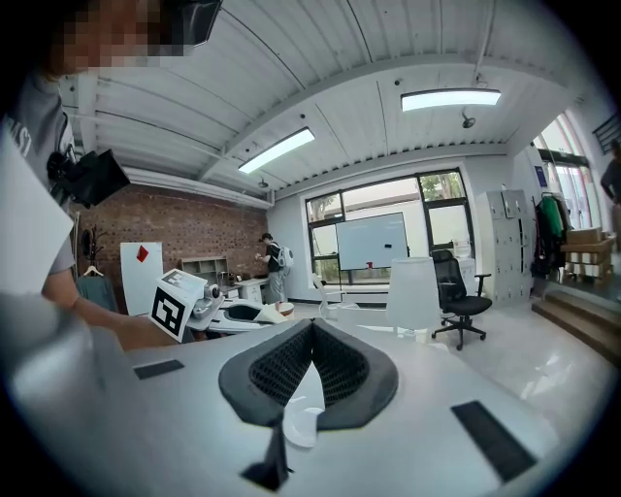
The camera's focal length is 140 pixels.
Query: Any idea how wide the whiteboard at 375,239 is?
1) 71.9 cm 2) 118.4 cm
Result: 2
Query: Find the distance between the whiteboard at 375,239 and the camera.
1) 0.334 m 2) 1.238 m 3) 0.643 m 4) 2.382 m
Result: 4
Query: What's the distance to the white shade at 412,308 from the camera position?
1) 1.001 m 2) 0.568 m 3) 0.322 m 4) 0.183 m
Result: 3
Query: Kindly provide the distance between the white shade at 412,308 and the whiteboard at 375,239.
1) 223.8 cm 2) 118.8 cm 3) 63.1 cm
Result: 1
